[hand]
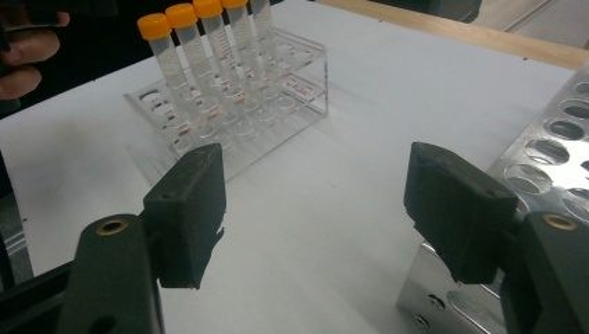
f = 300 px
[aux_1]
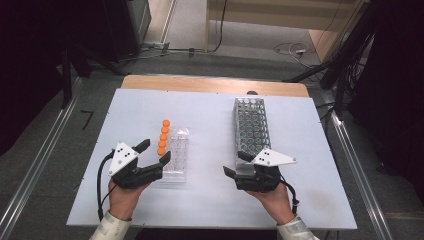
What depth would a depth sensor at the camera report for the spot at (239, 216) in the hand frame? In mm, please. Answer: 236
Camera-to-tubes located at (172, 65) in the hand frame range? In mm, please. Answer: 234
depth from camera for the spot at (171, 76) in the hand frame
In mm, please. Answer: 240
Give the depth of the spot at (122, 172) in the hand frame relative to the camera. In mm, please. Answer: 284
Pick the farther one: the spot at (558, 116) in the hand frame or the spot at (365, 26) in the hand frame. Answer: spot at (365, 26) in the hand frame
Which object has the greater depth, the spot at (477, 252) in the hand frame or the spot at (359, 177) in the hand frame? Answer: spot at (359, 177) in the hand frame
